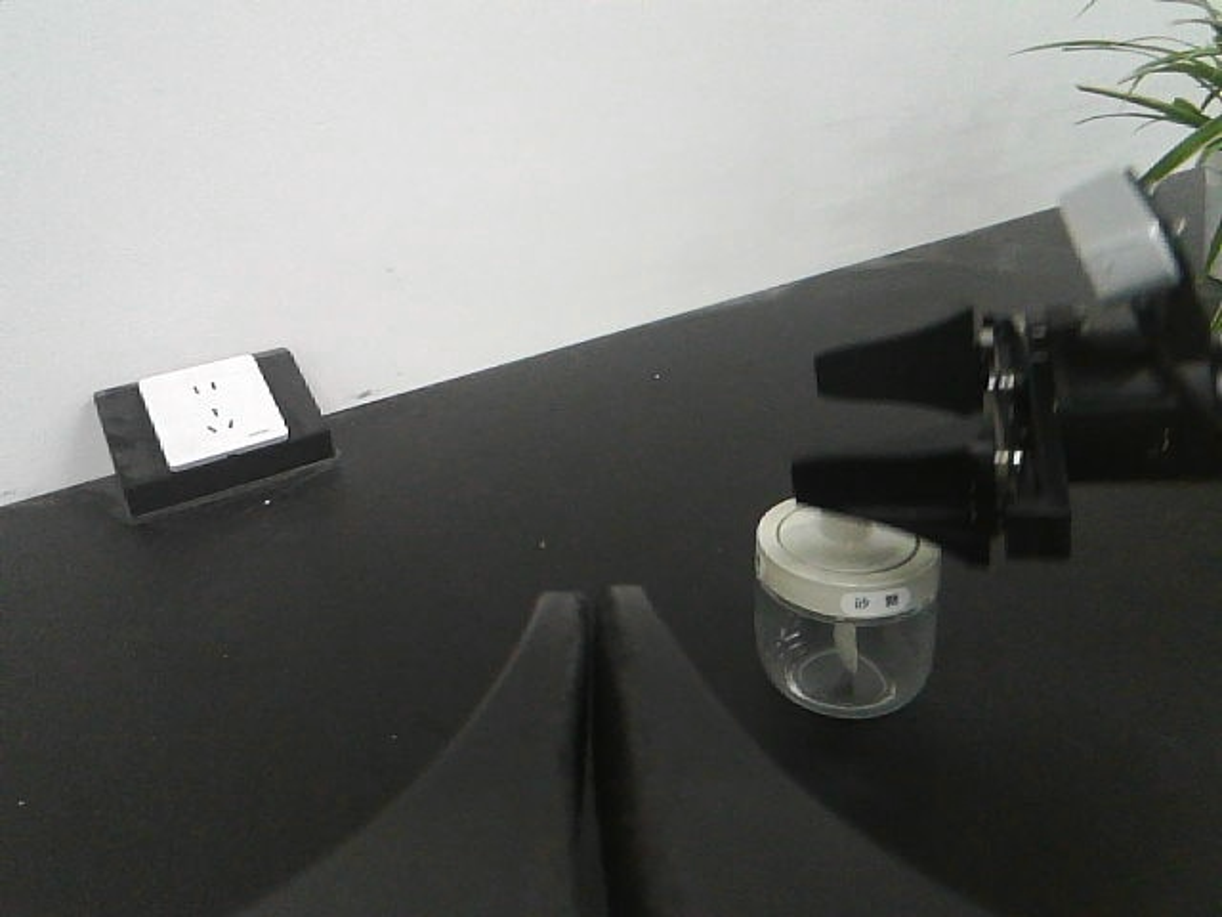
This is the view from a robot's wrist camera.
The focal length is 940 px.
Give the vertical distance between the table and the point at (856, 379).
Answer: Approx. 0.14 m.
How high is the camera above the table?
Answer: Approx. 0.31 m.
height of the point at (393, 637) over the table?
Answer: Approx. 0.00 m.
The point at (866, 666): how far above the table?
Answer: Approx. 0.04 m.
